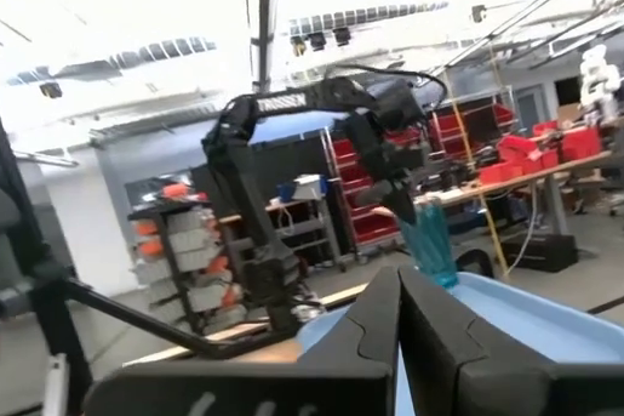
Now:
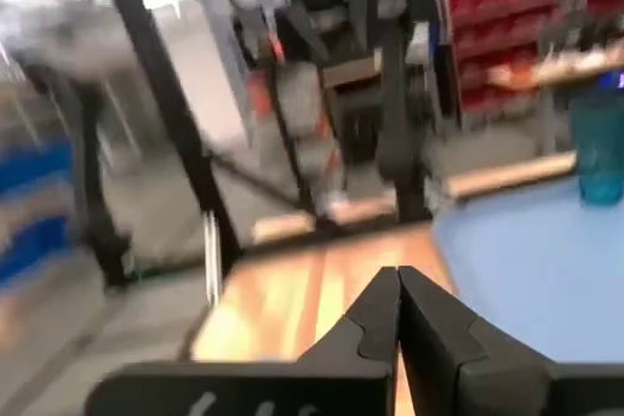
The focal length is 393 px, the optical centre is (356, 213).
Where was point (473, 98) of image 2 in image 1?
[364, 230]
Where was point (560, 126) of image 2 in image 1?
hidden
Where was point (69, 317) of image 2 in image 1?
out of view
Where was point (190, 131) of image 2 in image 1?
[47, 258]
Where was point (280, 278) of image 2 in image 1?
hidden
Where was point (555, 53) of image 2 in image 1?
[422, 192]
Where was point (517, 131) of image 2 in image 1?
[407, 257]
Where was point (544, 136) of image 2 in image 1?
hidden
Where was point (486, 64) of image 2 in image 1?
[372, 201]
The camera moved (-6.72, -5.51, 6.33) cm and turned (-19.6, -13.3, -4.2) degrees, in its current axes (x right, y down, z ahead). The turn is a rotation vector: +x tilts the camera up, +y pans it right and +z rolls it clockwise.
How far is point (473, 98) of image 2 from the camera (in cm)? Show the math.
In image 1: (364, 230)
Lens distortion: small
Corrected for the turn = (364, 230) rotated by (19.6, 13.3, 4.2) degrees = (465, 94)
Shift in x = 465 - 473 = -8 px, too small to triangulate
Depth by eye: about 379.1 cm
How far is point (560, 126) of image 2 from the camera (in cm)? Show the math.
In image 1: hidden, so can't triangulate
Depth by eye: about 294.4 cm
